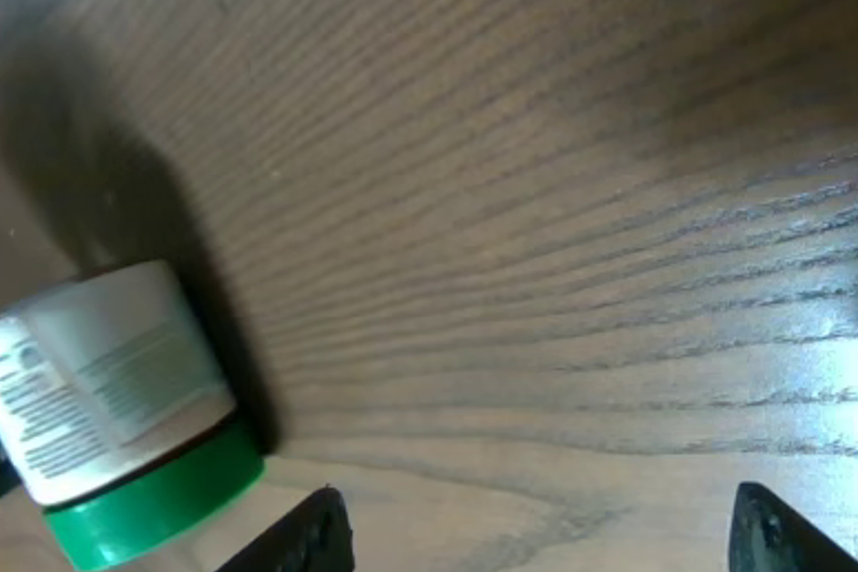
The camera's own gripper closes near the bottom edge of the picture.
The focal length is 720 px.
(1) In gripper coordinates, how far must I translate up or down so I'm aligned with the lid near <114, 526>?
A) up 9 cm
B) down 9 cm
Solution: B)
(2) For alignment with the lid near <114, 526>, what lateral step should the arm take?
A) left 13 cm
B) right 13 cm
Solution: A)
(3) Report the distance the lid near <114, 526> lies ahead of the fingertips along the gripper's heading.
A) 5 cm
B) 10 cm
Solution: B)
